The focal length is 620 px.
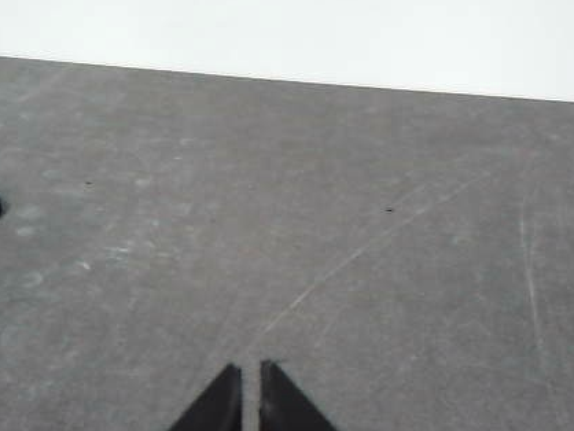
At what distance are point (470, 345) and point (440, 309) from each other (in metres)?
0.031

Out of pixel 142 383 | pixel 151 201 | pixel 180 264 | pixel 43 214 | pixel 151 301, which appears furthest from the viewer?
pixel 151 201

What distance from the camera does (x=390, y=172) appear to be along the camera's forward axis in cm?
52.4

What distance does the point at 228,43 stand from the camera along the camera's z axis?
2.286 ft

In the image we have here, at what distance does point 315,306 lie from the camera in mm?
355

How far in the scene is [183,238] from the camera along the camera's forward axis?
0.406m

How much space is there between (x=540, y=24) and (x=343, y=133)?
257 millimetres

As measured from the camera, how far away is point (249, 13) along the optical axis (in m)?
0.681

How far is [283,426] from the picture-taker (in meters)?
0.096

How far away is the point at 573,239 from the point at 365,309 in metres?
0.184

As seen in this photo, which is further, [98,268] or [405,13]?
[405,13]

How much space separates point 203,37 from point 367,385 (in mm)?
499

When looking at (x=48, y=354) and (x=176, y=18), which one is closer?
(x=48, y=354)

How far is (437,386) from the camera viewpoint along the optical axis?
30.9cm

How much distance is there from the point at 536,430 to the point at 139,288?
0.709ft

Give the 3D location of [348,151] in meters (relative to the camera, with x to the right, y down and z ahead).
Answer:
(0.054, -0.056, 0.555)

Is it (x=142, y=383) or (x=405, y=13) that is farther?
(x=405, y=13)

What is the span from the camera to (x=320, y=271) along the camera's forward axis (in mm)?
388

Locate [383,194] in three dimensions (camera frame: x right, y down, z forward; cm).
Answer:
(7.5, -1.6, 48.9)

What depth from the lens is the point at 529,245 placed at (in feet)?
1.439

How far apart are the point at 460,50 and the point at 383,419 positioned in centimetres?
50.9

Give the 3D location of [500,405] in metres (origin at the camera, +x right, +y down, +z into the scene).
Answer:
(0.101, 0.091, 0.301)

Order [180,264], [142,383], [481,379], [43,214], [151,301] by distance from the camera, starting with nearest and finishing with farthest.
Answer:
[142,383], [481,379], [151,301], [180,264], [43,214]
